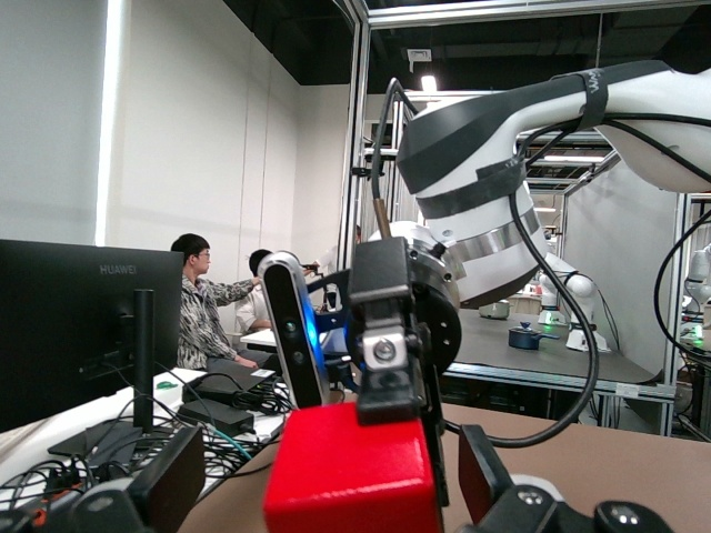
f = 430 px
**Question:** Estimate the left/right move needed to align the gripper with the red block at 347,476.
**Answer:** 0.7 cm right

